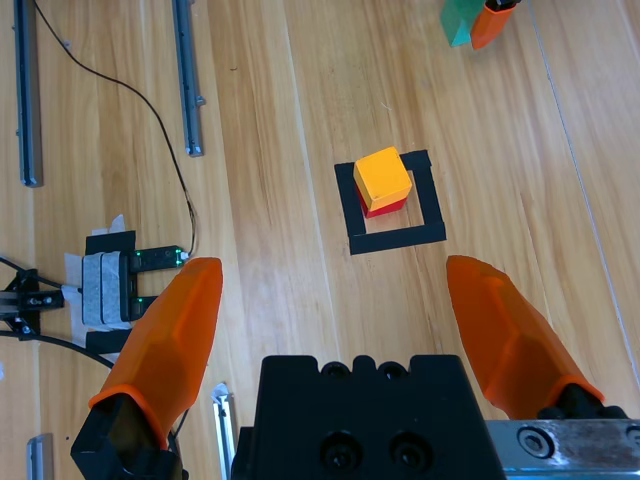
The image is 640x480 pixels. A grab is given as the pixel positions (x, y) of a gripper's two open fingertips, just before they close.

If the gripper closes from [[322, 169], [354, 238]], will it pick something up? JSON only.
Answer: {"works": false, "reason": "misses"}

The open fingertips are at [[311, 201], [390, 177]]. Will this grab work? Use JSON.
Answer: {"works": false, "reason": "finger_hits_object"}

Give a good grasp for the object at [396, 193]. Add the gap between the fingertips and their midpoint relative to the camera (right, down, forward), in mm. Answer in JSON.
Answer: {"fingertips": [[350, 197], [409, 173]], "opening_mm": 61, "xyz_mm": [57, -60, 373]}

